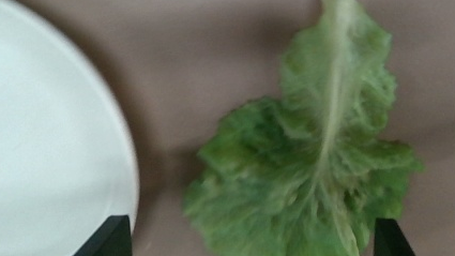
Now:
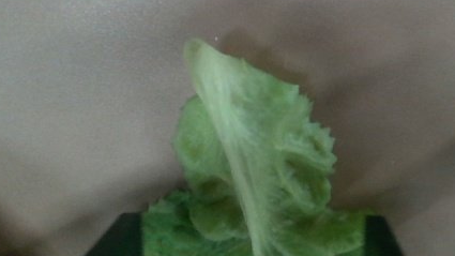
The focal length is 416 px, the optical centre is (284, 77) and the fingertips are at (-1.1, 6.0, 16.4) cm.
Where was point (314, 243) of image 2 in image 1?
[366, 156]
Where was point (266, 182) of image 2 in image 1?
[346, 101]
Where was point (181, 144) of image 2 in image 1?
[286, 60]
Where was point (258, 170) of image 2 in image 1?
[347, 89]
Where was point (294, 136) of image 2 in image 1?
[373, 73]
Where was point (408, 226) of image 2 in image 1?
[427, 167]
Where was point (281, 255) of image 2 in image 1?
[340, 159]
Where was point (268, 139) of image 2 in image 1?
[359, 68]
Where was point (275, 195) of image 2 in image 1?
[348, 113]
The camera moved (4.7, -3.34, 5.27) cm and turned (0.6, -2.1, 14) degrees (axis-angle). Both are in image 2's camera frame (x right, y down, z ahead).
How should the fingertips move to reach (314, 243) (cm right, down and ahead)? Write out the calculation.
Same point in image 1: (366, 156)
Lens distortion: small
Without the rotation = (366, 156) rotated by (-0.6, 2.1, -14) degrees = (399, 137)
Shift in y = 137 - 243 = -106 px
Pixels from centre = 137 - 77 = 60 px
Depth = (focal length × move down - pixels from centre × move ahead) / shift = (416 × (-3.34) - 60 × 5.27) / (-106) = (-1389.44 - 316.2) / (-106) = -1705.64 / (-106) = 16.1 cm
Right of the camera = (x - centre x) × depth / focal length = (314 - 284) × 16.1 / 416 = 1.2 cm
Down from the camera = (y - centre y) × depth / focal length = (243 - 77) × 16.1 / 416 = 6.4 cm
From the fingertips = (right, down, depth) - fingertips = (1.2, 6.4, 16.1) - (-1.1, 6.0, 16.4) = (2.3, 0.4, -0.3) cm
Is that point where the fingertips would close? maybe
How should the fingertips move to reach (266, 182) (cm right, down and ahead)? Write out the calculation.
Same point in image 1: (346, 101)
Lens distortion: small
Without the rotation = (346, 101) rotated by (-0.6, 2.1, -14) degrees = (366, 88)
Shift in x = 366 - 266 = 100 px
Pixels from centre = 366 - 284 = 82 px
Depth = (focal length × move right - pixels from centre × move ahead) / shift = (416 × 4.7 - 82 × 5.27) / 100 = (1955.2 - 432.14) / 100 = 1523.06 / 100 = 15.2 cm
Right of the camera = (x - centre x) × depth / focal length = (266 - 284) × 15.2 / 416 = -0.7 cm
Down from the camera = (y - centre y) × depth / focal length = (182 - 77) × 15.2 / 416 = 3.8 cm
From the fingertips = (right, down, depth) - fingertips = (-0.7, 3.8, 15.2) - (-1.1, 6.0, 16.4) = (0.4, -2.2, -1.2) cm
Is that point where the fingertips would close? no
